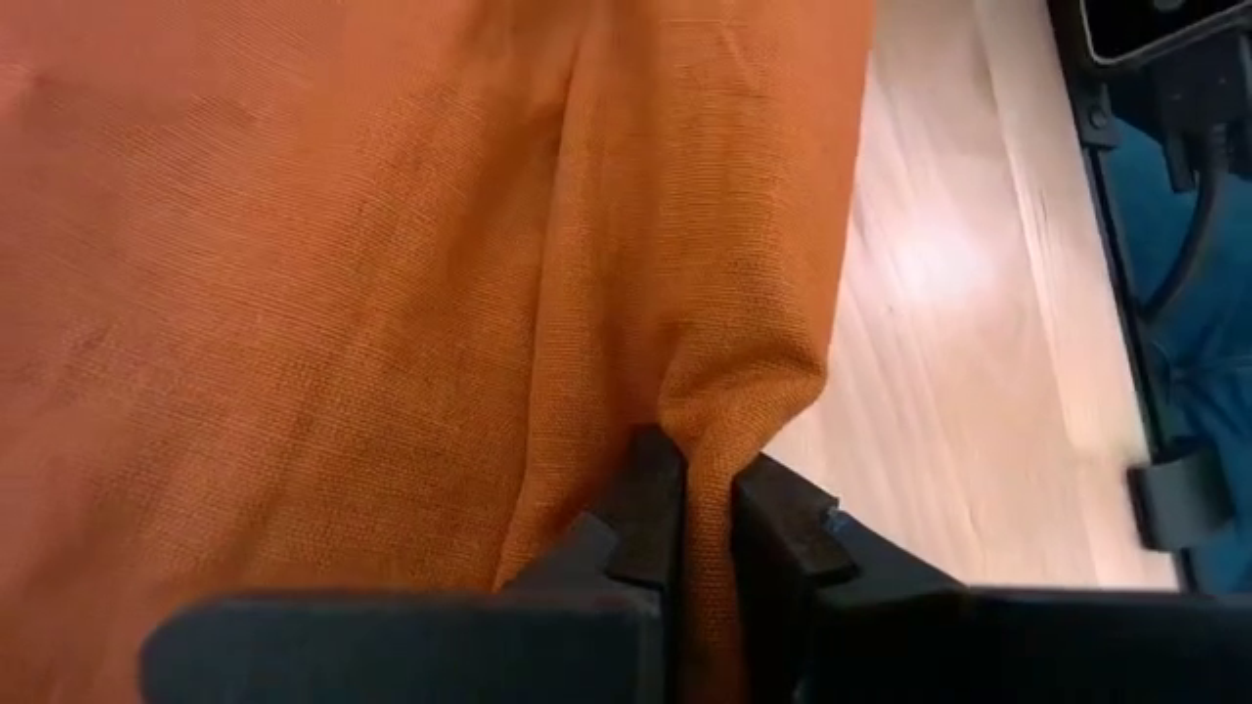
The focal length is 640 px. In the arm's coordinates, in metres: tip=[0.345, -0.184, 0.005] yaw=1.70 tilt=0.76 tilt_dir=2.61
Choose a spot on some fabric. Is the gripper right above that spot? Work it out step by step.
Fabric: at (419, 237)
Going straight down, the gripper lands at: (665, 472)
Offset right in the picture ≈ -0.046 m
Offset up in the picture ≈ 0.036 m
Picture right, in the arm's axes = (cos(yaw), sin(yaw)) = (cos(1.70), sin(1.70)) = (-0.129, 0.992)
Picture up, in the arm's axes = (-sin(yaw), cos(yaw)) = (-0.992, -0.129)
Move = offset right × picture right + offset up × picture up = -0.046 × (-0.129, 0.992) + 0.036 × (-0.992, -0.129) = (-0.030, -0.050) m
New position = tip + move = (0.345, -0.184) + (-0.030, -0.050) = (0.315, -0.234) m
Length of the move = √((-0.030)² + (-0.050)²) = 0.058 m
Lined up (within 0.02 m)? 0.058 ≥ 0.02, so no
